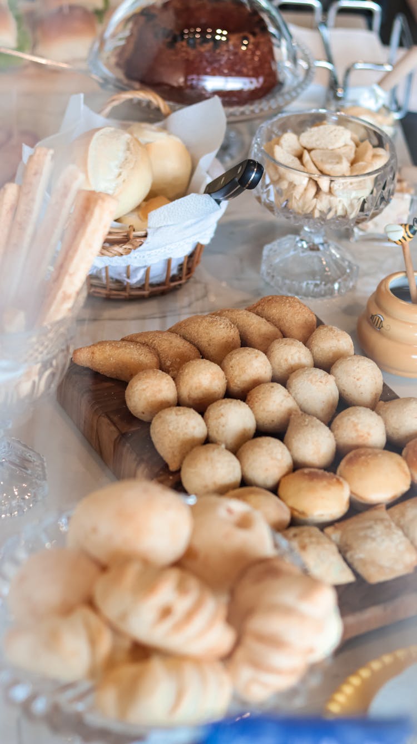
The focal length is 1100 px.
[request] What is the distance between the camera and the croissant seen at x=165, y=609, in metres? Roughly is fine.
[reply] 0.64 metres
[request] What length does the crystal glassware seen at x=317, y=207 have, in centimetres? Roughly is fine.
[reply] 19 centimetres
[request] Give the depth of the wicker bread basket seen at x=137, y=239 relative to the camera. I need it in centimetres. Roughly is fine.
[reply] 103 centimetres
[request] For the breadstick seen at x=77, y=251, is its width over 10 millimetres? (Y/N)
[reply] Y
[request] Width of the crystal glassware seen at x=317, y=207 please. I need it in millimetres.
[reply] 127 millimetres
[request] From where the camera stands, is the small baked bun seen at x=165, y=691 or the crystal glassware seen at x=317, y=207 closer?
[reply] the small baked bun
